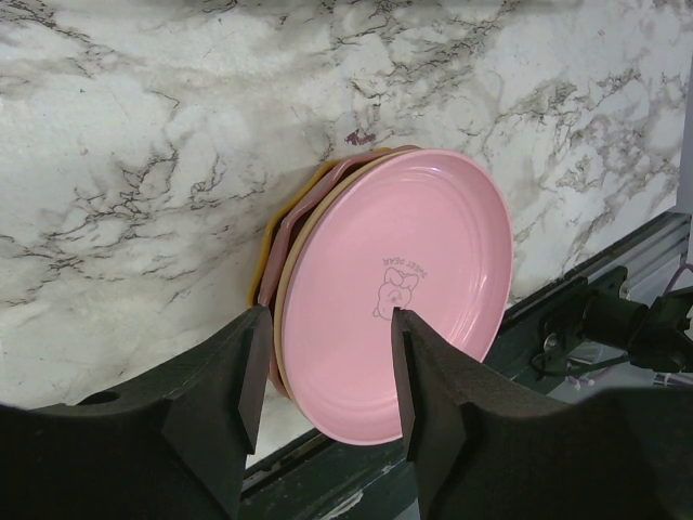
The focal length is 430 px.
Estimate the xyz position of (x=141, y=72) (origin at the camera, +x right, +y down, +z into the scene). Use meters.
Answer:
(-0.109, -0.101, 0.219)

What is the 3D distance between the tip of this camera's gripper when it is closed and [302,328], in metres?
0.10

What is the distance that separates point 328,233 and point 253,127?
8.4 centimetres

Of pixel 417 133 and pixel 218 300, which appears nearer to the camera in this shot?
pixel 218 300

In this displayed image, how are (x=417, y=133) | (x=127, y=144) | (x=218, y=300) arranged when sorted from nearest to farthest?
(x=127, y=144) < (x=218, y=300) < (x=417, y=133)

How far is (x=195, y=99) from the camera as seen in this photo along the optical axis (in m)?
0.24

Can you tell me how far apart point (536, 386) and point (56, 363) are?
19.73 inches

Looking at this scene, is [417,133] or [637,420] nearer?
[637,420]

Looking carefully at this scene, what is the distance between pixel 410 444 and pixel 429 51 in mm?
300

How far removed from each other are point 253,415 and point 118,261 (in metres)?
0.15

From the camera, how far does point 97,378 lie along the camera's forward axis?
0.782ft

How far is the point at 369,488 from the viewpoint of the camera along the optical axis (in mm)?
387

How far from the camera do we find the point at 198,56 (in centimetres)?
23.3

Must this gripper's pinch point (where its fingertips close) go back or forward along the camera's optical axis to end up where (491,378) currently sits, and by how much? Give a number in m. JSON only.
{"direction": "back", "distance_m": 0.064}

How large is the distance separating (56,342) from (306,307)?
5.27 inches

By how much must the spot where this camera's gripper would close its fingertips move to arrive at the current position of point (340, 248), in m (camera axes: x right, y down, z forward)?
(0.001, -0.029, 0.103)

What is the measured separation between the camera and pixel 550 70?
413 millimetres

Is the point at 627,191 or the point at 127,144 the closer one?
the point at 127,144

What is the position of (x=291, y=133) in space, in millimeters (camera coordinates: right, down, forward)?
(-38, -85, 274)

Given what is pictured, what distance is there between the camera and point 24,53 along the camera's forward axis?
19.2 centimetres

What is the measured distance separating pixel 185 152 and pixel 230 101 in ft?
0.13

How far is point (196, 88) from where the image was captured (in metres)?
0.24

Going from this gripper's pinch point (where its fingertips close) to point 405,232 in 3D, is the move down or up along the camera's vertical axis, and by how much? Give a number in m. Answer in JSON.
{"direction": "up", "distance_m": 0.041}

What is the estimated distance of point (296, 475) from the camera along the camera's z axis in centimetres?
33.8

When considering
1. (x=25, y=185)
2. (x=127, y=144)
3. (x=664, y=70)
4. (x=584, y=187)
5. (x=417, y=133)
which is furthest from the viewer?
(x=664, y=70)

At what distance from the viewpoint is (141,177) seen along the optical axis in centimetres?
22.9

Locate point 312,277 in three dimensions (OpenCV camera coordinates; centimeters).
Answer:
(-2.1, 0.7, 24.1)
